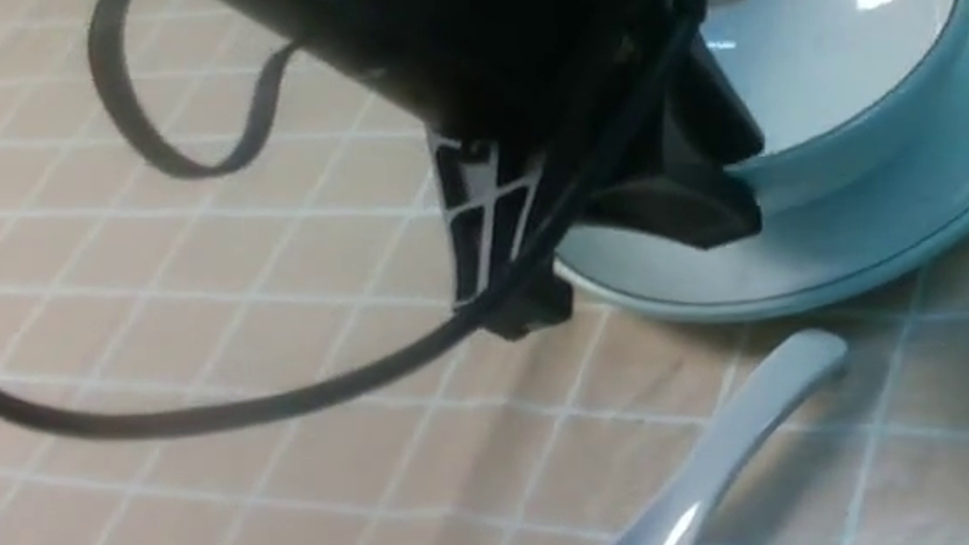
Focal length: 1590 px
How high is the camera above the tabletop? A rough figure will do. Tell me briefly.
The lens's height over the tabletop is 33 centimeters.

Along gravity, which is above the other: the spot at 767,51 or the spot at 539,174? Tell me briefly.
Of the spot at 767,51 and the spot at 539,174, the spot at 539,174 is higher.

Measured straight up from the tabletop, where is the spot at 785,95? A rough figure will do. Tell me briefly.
Measured up from the tabletop, the spot at 785,95 is at 3 centimeters.

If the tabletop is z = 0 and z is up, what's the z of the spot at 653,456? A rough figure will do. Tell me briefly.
Measured up from the tabletop, the spot at 653,456 is at 0 centimeters.

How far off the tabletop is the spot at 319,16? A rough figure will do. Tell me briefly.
Relative to the tabletop, the height of the spot at 319,16 is 16 centimeters.

